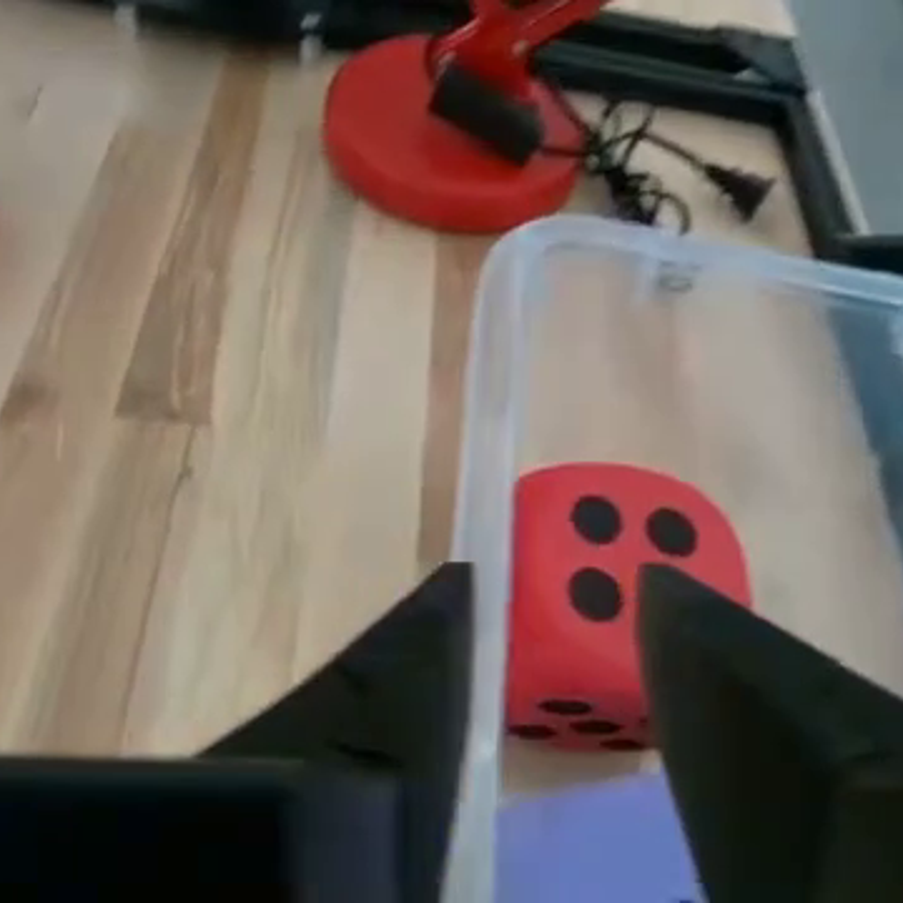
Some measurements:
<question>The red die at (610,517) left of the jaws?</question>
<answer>no</answer>
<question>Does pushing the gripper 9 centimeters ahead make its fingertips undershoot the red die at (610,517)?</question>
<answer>yes</answer>
